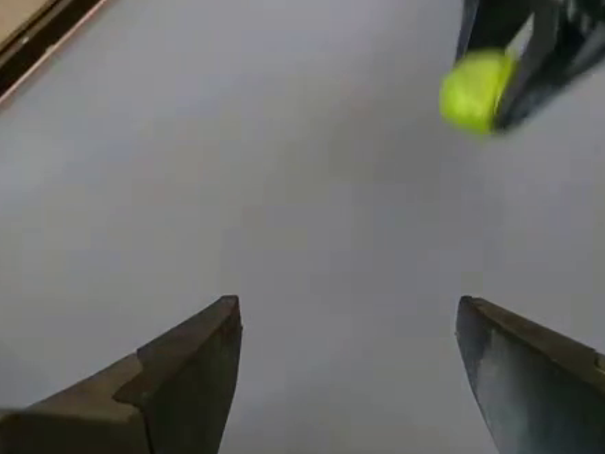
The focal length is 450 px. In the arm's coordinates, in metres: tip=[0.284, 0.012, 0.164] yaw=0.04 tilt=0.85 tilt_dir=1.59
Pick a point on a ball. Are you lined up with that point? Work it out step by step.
Ball: pixel (476, 92)
Where the gripper would land if lowered vertically: (322, 410)
Gap right in the picture ≈ 0.080 m
Gap up in the picture ≈ 0.144 m
Picture right, in the arm's axes = (cos(yaw), sin(yaw)) = (cos(0.04), sin(0.04)) = (0.999, 0.040)
Picture up, in the arm's axes = (-sin(yaw), cos(yaw)) = (-0.040, 0.999)
Move = gap right * picture right + gap up * picture up = 0.080 * (0.999, 0.040) + 0.144 * (-0.040, 0.999) = (0.074, 0.147) m
Target = tip + move = (0.284, 0.012) + (0.074, 0.147) = (0.358, 0.159) m
Length of the move = sqrt(0.074^2 + 0.147^2) = 0.165 m
Lined up (within 0.02 m)? 0.165 >= 0.02, so no
